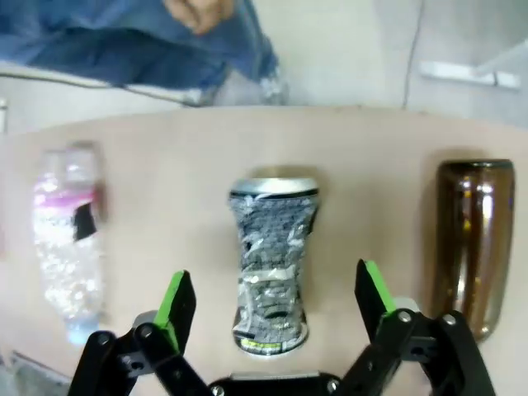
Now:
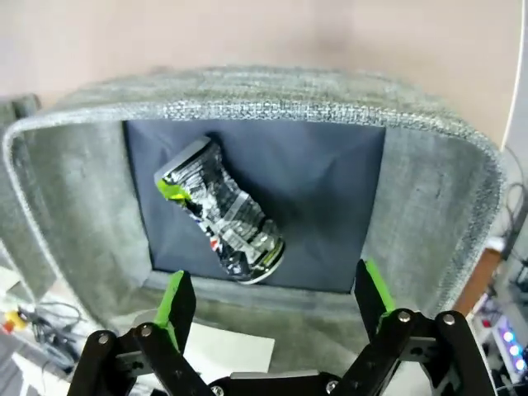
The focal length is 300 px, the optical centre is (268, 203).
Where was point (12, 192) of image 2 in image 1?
out of view
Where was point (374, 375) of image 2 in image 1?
on the gripper
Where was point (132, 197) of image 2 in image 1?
out of view
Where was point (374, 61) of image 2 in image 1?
out of view
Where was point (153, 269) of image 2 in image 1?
out of view
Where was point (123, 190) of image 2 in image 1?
out of view
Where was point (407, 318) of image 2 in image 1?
on the gripper
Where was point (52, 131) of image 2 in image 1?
out of view
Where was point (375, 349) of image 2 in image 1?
on the gripper
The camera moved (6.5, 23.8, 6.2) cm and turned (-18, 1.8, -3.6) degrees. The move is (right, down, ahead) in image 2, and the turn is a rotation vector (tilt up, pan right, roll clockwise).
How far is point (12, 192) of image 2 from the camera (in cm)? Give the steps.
Same point in image 1: out of view, so can't triangulate
Depth by eye ≈ 20.2 cm
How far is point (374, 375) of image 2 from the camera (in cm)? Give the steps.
Same point in image 1: it moves with the camera, so can't triangulate
Depth by eye ≈ 6.7 cm
